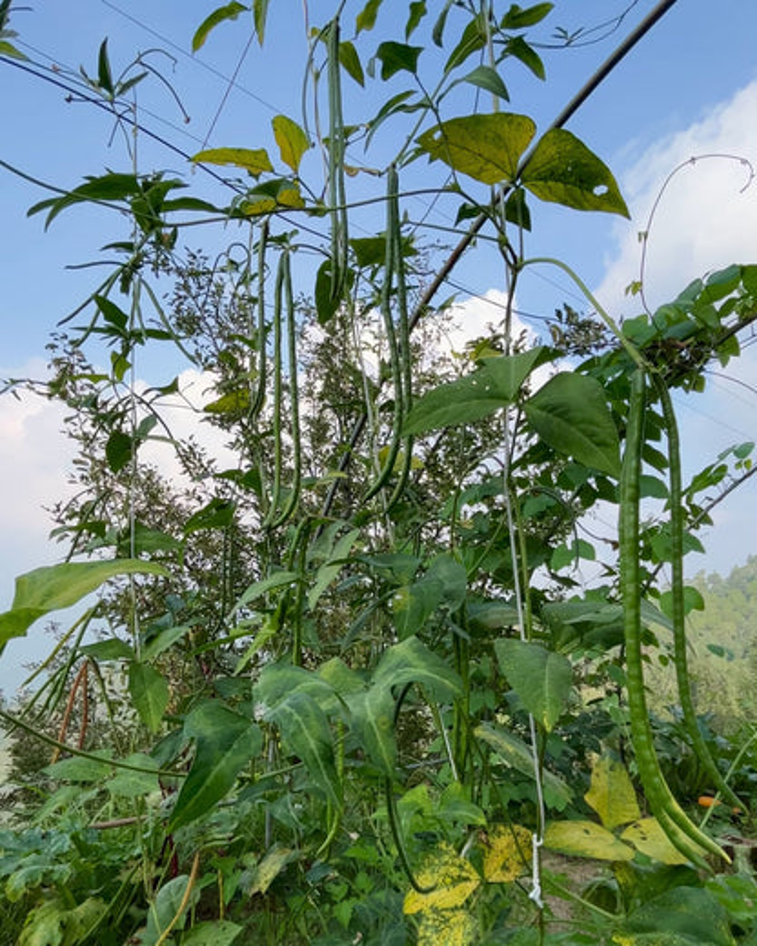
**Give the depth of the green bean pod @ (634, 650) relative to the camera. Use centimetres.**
69.3 cm or so.

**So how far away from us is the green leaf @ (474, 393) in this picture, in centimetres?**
It's about 78.1 cm away.

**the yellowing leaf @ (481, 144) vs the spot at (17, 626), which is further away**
I think the yellowing leaf @ (481, 144).

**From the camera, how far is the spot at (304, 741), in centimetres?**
Maybe 64.9 cm.

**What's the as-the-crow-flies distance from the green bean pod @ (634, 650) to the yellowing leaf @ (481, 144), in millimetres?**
Close to 465 mm.

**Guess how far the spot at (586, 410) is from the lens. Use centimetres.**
Somewhere near 77.1 cm.

